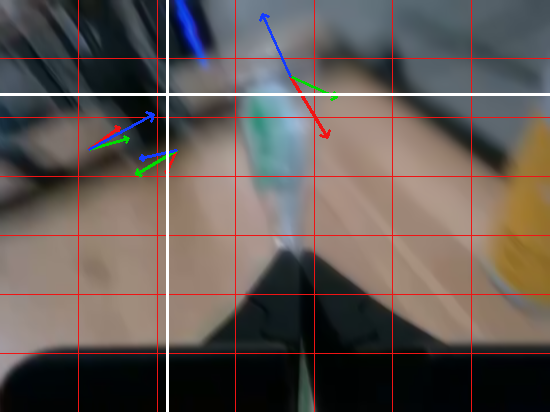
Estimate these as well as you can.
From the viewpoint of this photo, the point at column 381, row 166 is 19 inches away.
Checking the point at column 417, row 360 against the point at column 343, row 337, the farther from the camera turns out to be the point at column 343, row 337.
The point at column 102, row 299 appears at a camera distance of 17 inches.
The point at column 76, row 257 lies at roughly 19 inches from the camera.
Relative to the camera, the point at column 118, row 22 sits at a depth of 20 inches.
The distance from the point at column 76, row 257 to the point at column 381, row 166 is 17 inches.
